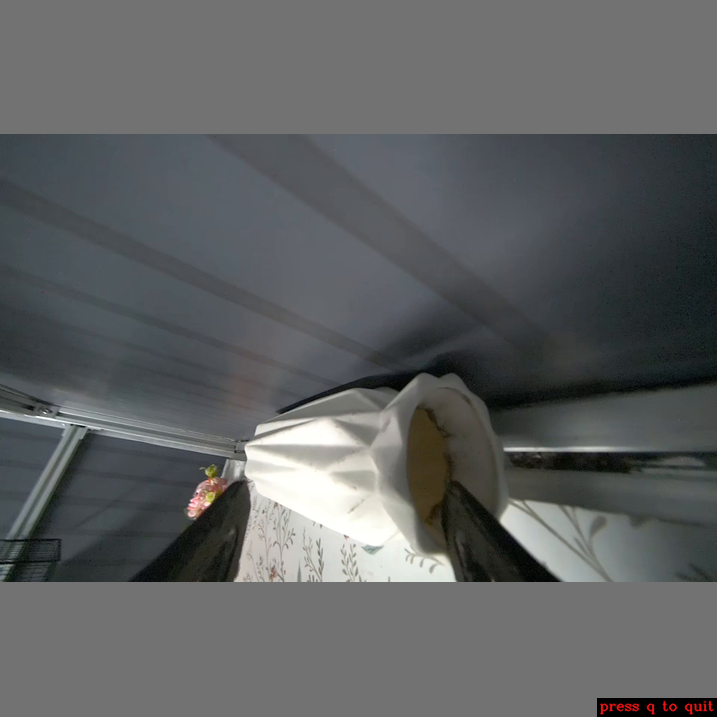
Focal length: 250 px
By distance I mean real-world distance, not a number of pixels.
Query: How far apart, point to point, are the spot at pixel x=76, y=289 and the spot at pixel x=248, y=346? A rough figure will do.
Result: 3 inches
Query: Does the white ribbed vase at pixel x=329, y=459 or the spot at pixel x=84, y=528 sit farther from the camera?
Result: The spot at pixel x=84, y=528
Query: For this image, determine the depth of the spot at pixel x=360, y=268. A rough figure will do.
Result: 3 inches
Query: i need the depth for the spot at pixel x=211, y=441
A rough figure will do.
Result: 31 inches
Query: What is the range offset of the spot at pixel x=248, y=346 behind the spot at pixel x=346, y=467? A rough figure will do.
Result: 1 inch
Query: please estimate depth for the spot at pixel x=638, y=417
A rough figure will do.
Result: 4 inches
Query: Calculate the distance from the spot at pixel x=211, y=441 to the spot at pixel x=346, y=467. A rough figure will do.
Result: 32 inches
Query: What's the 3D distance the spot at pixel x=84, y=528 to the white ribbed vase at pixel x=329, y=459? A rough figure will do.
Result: 34 inches
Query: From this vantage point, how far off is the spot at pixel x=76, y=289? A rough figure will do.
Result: 4 inches
